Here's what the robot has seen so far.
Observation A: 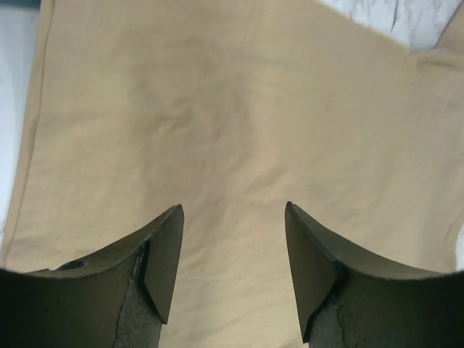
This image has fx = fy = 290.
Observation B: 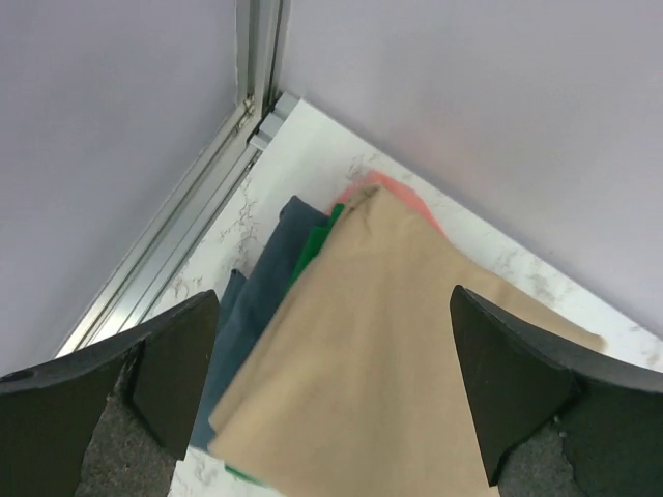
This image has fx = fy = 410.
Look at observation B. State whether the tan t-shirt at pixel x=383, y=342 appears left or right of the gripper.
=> Right, judging by the image.
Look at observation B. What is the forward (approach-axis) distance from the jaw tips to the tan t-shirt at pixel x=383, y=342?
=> 55 millimetres in the pointing direction.
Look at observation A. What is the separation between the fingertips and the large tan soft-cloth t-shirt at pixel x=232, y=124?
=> It's 184 millimetres.
